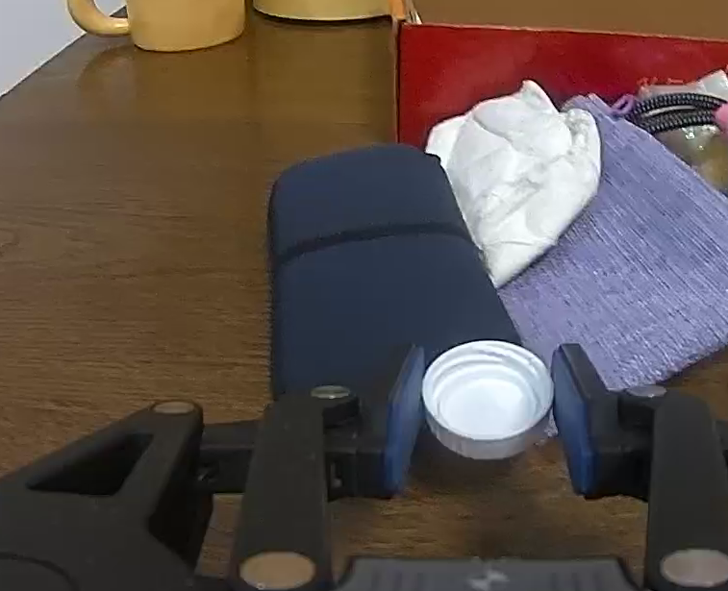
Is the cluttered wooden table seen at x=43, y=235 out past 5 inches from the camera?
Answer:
yes
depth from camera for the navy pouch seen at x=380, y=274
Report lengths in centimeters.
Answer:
It's 22.1 centimeters away.
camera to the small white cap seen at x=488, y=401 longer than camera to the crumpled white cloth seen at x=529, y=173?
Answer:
no
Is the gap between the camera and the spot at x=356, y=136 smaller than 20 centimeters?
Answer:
no
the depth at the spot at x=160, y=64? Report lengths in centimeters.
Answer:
Maybe 47.8 centimeters.
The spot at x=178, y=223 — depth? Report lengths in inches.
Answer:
Looks like 12.1 inches.
